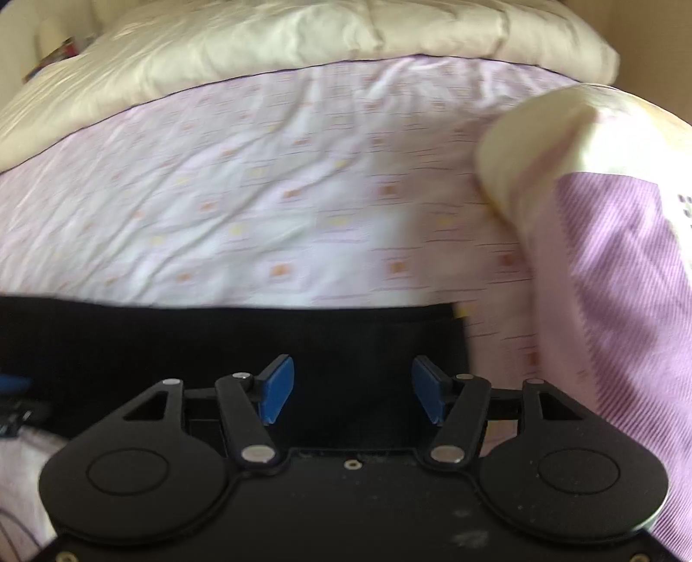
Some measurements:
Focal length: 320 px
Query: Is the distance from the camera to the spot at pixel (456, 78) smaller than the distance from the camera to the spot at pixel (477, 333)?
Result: No.
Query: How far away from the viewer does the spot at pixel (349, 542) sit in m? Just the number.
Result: 0.036
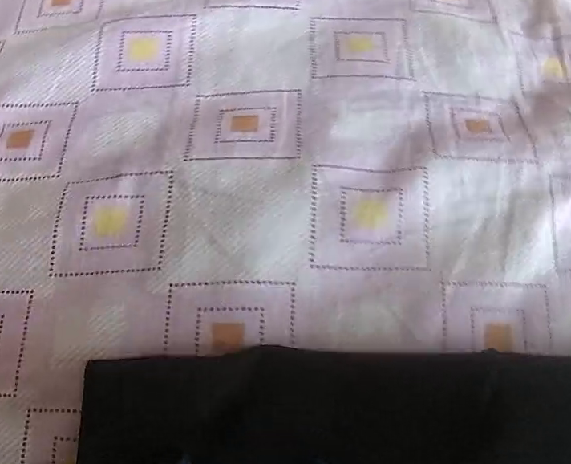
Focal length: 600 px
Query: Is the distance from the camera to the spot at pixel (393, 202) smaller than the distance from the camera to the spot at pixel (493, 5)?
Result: Yes.
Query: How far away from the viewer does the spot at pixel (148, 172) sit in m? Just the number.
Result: 0.206
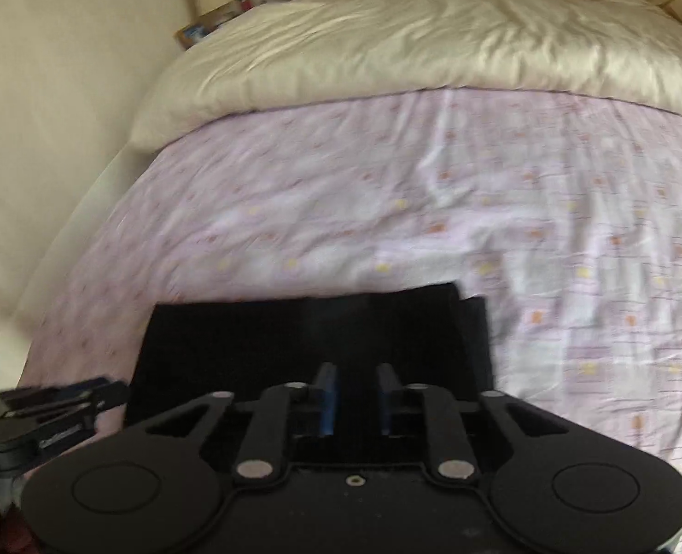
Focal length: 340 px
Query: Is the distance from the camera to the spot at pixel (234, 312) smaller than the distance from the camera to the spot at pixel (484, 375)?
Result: No.
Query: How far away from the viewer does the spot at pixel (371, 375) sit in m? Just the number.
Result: 0.228
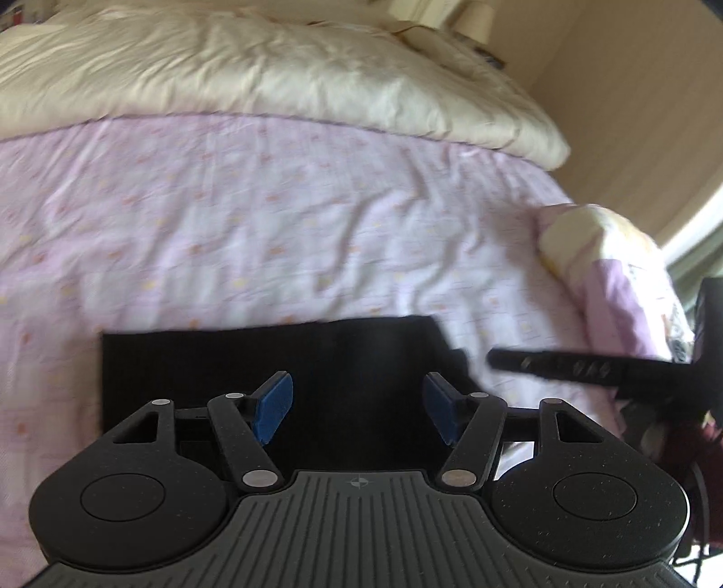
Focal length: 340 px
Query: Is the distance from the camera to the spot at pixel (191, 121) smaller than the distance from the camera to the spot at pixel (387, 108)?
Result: Yes.
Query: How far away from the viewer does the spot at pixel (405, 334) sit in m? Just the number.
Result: 0.328
